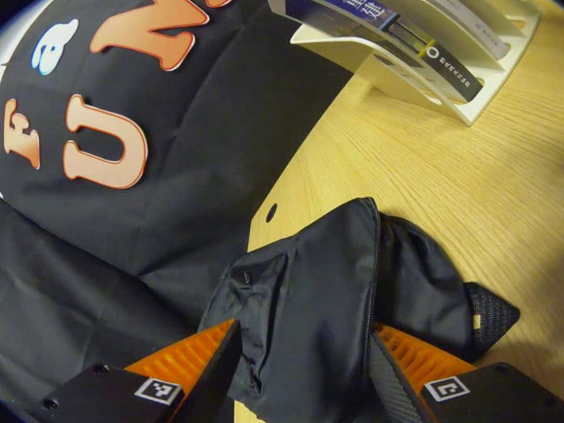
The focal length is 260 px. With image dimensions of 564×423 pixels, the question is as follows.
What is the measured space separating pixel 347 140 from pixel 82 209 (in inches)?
35.56

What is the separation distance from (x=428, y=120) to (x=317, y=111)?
0.432 metres

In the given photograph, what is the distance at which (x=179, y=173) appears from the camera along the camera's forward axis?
0.699m

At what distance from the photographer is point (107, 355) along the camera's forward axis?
1.875 feet

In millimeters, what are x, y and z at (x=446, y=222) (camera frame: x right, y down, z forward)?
(136, 8, 178)

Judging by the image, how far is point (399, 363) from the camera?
0.084m

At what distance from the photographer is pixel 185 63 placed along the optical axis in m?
0.489

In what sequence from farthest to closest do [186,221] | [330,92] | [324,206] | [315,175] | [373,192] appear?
[186,221]
[330,92]
[315,175]
[324,206]
[373,192]

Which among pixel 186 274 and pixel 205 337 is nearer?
pixel 205 337

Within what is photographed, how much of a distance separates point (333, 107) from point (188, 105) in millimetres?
367

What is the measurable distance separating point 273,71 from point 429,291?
0.619 metres

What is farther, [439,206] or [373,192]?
[373,192]

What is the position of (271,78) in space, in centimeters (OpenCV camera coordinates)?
(-2.9, -37.9, 55.4)

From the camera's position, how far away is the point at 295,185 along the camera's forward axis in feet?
1.875

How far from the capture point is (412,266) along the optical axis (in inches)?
6.17

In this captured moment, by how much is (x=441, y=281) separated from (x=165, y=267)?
3.315ft

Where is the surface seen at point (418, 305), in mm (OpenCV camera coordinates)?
(89, 68, 137)

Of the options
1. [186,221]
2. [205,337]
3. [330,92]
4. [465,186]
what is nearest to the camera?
[205,337]

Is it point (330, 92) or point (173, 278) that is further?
point (173, 278)

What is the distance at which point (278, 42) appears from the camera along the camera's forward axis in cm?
48.8

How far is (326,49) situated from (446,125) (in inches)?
6.69

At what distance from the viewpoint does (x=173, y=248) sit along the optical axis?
0.879 m

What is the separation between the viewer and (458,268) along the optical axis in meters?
0.150
